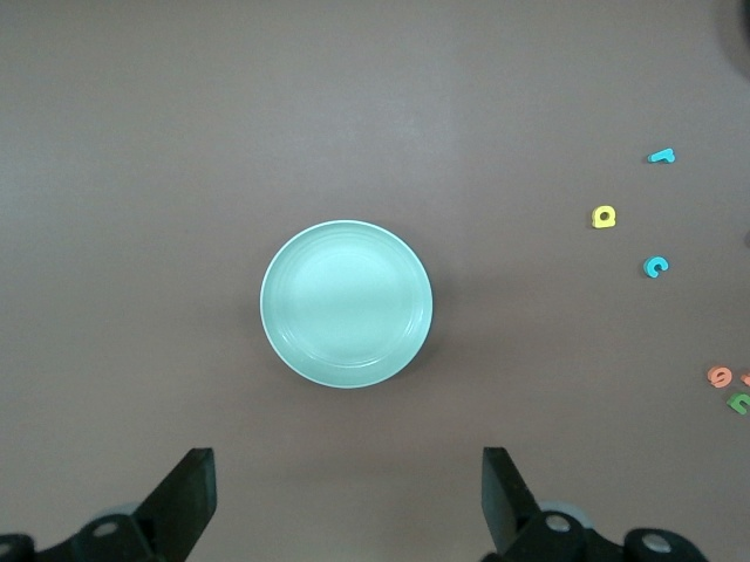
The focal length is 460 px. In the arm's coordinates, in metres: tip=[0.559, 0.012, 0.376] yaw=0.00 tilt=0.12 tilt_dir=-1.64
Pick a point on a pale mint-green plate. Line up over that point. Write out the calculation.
Pale mint-green plate: pixel (345, 293)
Going straight down, the gripper lands at: (372, 272)
Gap right in the picture ≈ -0.033 m
Gap up in the picture ≈ -0.025 m
Picture right, in the arm's axes = (cos(yaw), sin(yaw)) = (cos(0.00), sin(0.00)) = (1.000, 0.000)
Picture up, in the arm's axes = (-sin(yaw), cos(yaw)) = (0.000, 1.000)
Move = gap right × picture right + gap up × picture up = -0.033 × (1.000, 0.000) + (-0.025) × (0.000, 1.000) = (-0.033, -0.025) m
New position = tip + move = (0.559, 0.012) + (-0.033, -0.025) = (0.526, -0.013) m
Length of the move = √((-0.033)² + (-0.025)²) = 0.041 m
Lined up before the move (within 0.02 m)? 0.041 ≥ 0.02, so no
